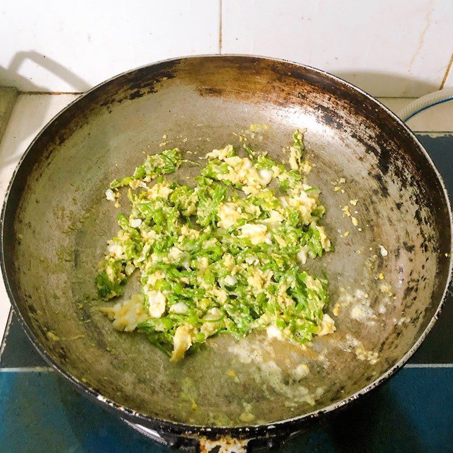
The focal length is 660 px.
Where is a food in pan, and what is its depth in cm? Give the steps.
Location: (218, 251)
Edges: (99, 269), (325, 234)
Apparent size = sqrt((325 - 99)**2 + (269 - 234)**2) = 229 px
Real size ~ 16.5 cm
Distance = focal length * real size / apparent size = 660 * 16.5 / 229 = 47.6 cm
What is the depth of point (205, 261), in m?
0.469
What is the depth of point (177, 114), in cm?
52.9
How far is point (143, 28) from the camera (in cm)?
54.3
